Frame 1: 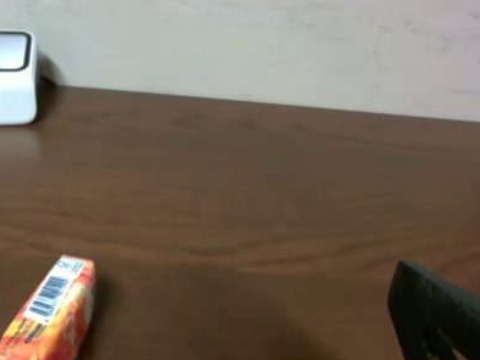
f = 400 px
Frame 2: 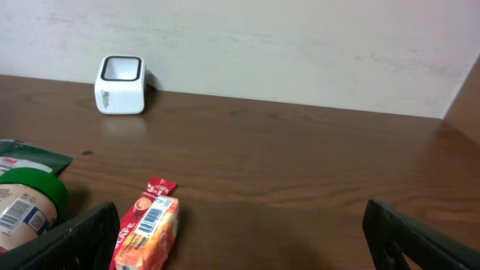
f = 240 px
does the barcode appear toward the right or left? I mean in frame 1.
left
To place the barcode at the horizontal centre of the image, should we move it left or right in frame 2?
right
